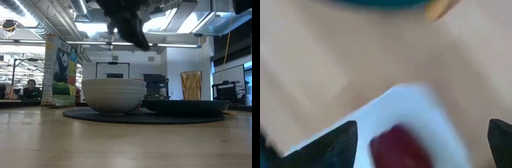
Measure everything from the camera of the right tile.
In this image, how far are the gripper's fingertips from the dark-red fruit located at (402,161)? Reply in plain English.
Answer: Distance from the claw tips to the dark-red fruit located at (402,161) is estimated at 15.4 centimetres.
